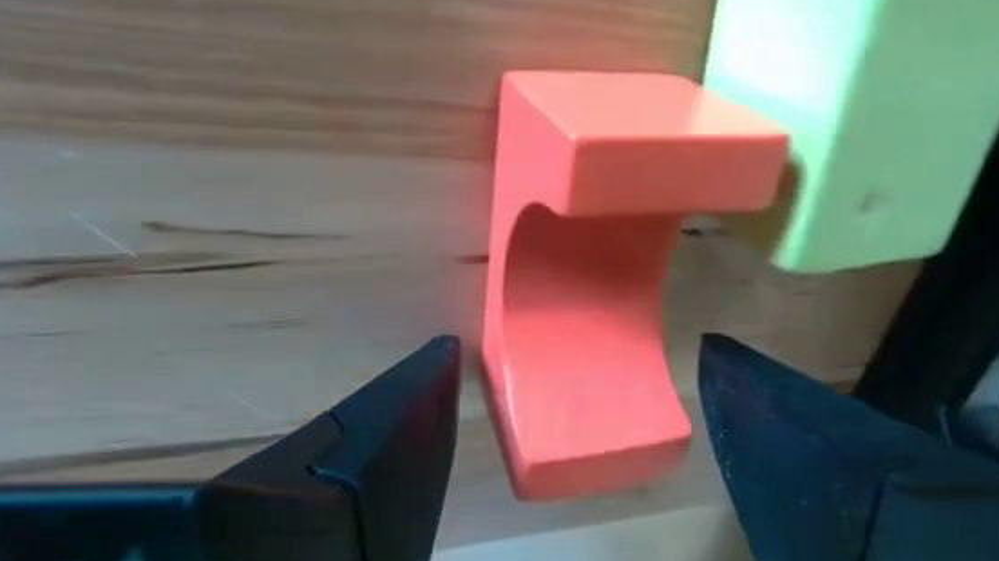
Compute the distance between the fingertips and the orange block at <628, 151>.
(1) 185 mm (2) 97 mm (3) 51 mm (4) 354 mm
(3)

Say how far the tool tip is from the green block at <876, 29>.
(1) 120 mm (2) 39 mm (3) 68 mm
(3)

